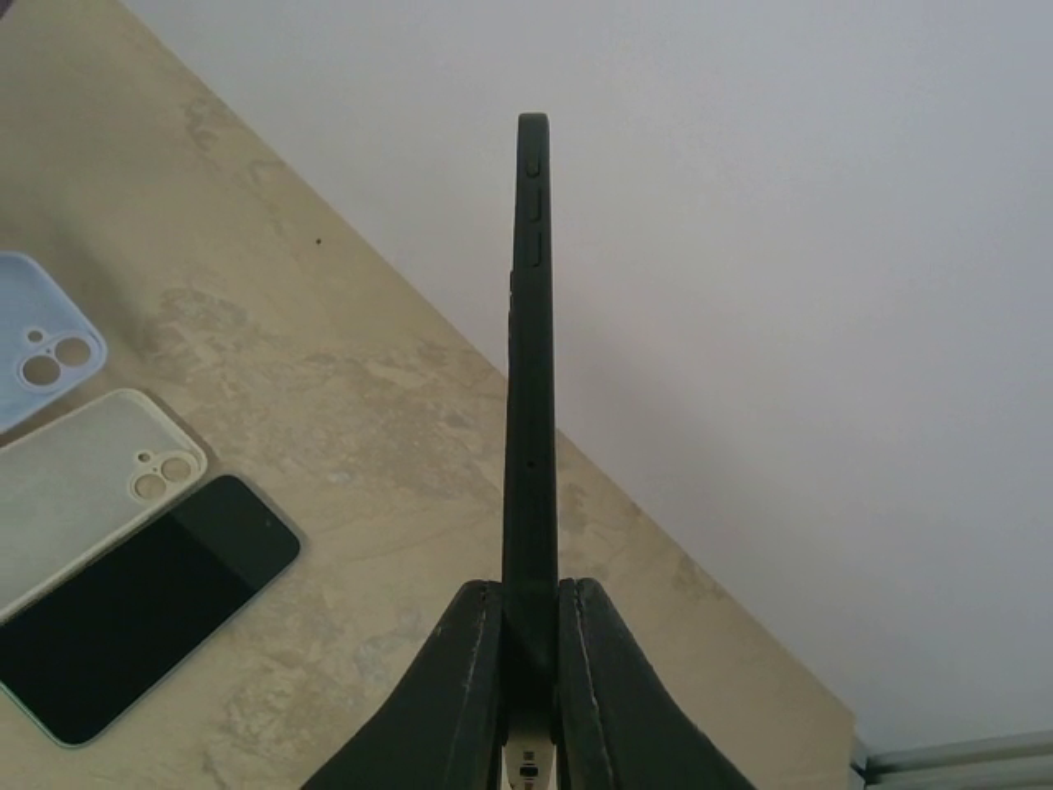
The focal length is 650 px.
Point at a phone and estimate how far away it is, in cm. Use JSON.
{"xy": [104, 637], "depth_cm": 32.0}
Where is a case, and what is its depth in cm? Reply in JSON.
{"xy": [89, 476], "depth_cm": 35.7}
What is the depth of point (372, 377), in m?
0.503
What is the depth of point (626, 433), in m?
0.550
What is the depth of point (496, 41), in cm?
43.0
